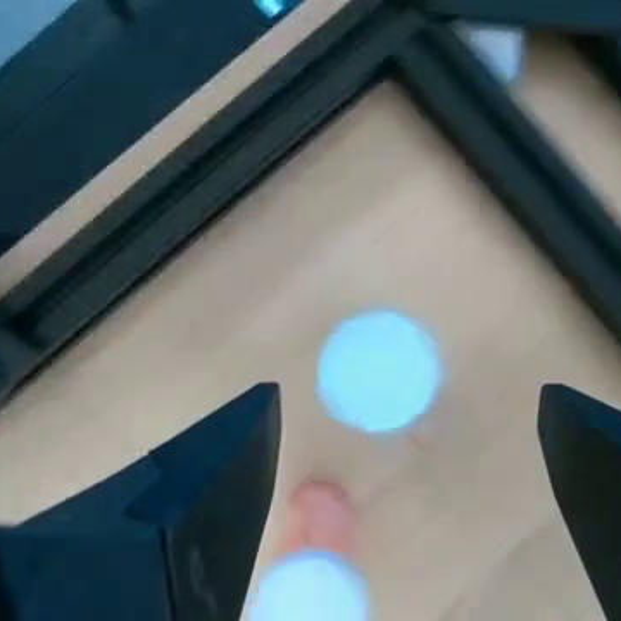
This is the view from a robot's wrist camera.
In the gripper's forward direction, the gap from the tips to the white-capped bottle near (378, 366) measures 1.5 centimeters.
For a straight-on approach to the white-capped bottle near (378, 366), shift the end effector 0.9 centimeters left and 0.1 centimeters up.
